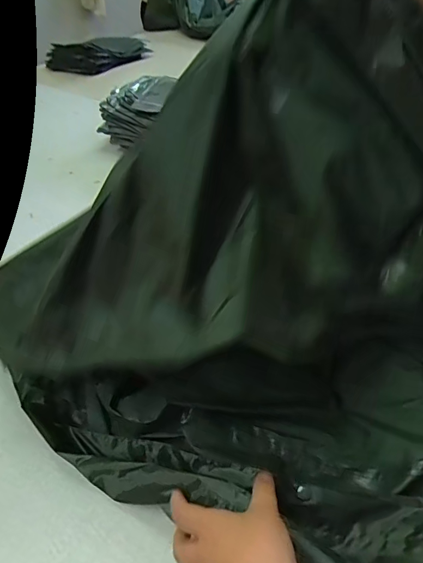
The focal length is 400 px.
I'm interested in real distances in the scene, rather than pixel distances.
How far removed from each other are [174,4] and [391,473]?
2112mm

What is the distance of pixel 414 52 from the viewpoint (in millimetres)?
302

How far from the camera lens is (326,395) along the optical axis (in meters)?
0.493

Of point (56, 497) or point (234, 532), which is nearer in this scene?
point (234, 532)

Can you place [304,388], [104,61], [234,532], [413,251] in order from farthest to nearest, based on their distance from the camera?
[104,61], [304,388], [413,251], [234,532]

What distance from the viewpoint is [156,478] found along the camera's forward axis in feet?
1.357

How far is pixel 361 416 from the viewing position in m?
0.467

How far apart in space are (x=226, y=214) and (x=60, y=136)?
971 mm

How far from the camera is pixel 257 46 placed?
337 mm

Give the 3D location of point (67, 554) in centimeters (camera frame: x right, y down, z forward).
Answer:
(-14.9, 28.3, 41.0)

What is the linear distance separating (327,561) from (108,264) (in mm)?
326

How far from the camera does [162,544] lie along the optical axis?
1.326 feet

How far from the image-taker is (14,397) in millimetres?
543

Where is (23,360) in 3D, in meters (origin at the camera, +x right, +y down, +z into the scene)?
(-0.216, 0.091, 0.456)

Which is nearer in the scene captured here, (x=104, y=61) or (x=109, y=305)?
(x=109, y=305)

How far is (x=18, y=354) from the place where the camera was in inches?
18.18

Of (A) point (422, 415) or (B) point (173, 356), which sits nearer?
(B) point (173, 356)

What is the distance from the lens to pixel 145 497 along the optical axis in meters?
0.416

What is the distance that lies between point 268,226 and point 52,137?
40.38 inches

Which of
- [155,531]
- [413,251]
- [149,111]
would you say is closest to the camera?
[413,251]

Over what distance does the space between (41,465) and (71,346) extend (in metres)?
0.171

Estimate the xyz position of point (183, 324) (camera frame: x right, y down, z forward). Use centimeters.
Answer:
(-2.6, 4.0, 36.1)

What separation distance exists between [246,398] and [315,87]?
354mm
